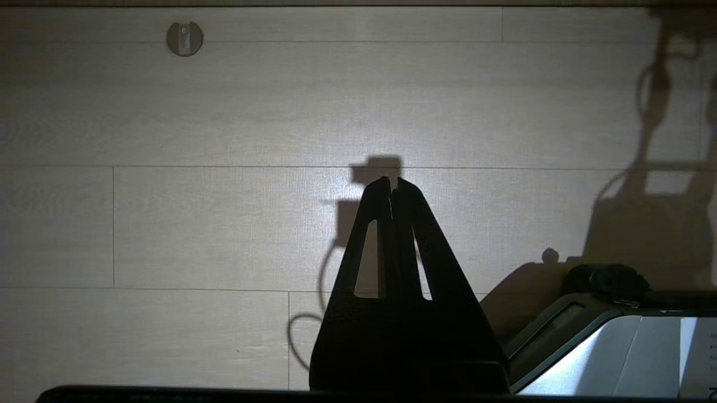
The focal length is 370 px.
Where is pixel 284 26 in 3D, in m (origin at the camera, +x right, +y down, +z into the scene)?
(-0.116, -0.281, 0.572)

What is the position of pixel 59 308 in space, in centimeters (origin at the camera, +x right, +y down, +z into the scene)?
(-49.2, 17.1, 59.5)

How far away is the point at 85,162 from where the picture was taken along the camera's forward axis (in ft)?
1.930

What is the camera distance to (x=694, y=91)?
0.557 metres

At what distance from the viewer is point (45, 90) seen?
58.6 centimetres

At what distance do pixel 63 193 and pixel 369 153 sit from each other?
0.504 meters

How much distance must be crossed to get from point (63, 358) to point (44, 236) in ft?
0.668

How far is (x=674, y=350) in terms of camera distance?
0.324 metres

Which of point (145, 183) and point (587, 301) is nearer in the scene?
point (587, 301)

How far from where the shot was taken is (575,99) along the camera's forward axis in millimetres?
564

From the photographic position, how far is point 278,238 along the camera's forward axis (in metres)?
0.581

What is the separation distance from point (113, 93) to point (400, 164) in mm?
474

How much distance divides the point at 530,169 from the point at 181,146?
0.552m

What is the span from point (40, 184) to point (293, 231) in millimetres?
422

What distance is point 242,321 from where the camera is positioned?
585 millimetres

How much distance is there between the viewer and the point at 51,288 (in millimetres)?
595

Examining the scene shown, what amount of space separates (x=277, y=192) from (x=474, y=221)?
31.3cm

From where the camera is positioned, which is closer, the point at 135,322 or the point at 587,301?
the point at 587,301

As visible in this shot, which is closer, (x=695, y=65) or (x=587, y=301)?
(x=587, y=301)

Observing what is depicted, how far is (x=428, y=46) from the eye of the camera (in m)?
0.568

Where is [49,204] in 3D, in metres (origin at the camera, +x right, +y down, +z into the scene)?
(-0.505, 0.000, 0.591)
